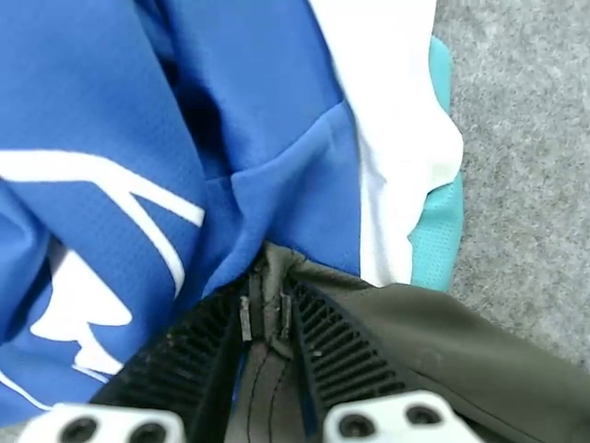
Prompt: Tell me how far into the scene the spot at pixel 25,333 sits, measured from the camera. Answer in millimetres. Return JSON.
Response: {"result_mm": 109}

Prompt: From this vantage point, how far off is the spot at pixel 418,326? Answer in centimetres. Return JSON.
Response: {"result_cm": 13.4}

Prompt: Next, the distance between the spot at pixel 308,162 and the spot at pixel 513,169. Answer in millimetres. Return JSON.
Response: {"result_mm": 96}

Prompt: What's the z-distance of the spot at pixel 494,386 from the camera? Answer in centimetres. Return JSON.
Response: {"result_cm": 13.6}

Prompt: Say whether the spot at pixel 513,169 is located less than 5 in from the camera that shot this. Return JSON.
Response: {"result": false}

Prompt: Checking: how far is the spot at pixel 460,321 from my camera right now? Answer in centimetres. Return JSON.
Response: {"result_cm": 13.9}

